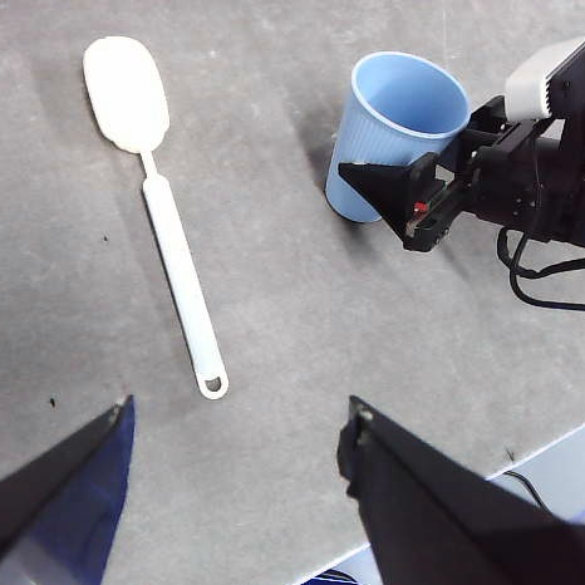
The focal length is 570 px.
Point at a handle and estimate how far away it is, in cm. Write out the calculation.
Location: (185, 285)
Edge pixels: (153, 173), (217, 398)
Apparent size = √((217 - 153)² + (398 - 173)²) = 234 px
Real size ≈ 16.9 cm
Depth = focal length · real size / apparent size = 570 · 16.9 / 234 = 41.2 cm
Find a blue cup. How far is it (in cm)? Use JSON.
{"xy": [408, 109], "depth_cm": 42.0}
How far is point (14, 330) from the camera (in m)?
0.357
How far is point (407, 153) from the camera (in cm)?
36.6
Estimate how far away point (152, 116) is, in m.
0.412
